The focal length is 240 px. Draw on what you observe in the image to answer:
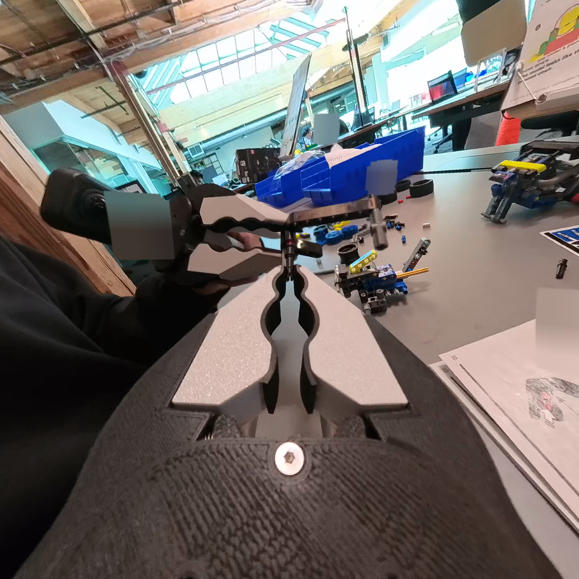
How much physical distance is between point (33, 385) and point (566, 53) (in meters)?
0.69

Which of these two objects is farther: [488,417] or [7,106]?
[7,106]

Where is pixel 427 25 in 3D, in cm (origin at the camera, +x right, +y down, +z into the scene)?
(270.4, -517.9, 477.1)

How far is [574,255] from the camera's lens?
221 mm

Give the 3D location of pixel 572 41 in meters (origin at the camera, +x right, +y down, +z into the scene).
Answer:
(0.372, -0.326, 0.319)

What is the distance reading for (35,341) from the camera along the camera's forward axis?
7.50 inches

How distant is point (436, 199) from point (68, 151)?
568.7 centimetres

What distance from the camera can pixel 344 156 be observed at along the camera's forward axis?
27.56 inches

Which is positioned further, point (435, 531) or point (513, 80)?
point (513, 80)

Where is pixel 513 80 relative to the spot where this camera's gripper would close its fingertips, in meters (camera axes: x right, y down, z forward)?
(0.353, -0.316, 0.231)

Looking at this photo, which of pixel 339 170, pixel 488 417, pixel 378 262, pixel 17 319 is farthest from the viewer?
pixel 339 170

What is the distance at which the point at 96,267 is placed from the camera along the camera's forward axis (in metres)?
0.71

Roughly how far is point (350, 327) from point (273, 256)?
9.4cm

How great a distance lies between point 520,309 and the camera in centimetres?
19.5

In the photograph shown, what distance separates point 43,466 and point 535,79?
690mm

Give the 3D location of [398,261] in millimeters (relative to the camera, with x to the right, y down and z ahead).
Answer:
(143, -36, 318)

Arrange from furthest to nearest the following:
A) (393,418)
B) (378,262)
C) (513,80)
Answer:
(513,80), (378,262), (393,418)

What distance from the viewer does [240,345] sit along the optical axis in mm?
81

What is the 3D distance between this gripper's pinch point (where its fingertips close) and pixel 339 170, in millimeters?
524

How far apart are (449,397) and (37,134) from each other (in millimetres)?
5748

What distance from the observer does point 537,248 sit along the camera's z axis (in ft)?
0.81

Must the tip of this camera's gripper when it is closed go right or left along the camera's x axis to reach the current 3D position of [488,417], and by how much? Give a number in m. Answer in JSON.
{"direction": "right", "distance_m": 0.115}

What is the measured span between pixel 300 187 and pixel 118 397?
2.824 ft

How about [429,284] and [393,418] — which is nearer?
[393,418]

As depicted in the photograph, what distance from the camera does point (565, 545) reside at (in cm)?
9.7

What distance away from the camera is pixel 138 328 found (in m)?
0.32

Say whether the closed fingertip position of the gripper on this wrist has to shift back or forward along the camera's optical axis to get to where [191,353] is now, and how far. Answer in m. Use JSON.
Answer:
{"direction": "back", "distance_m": 0.075}
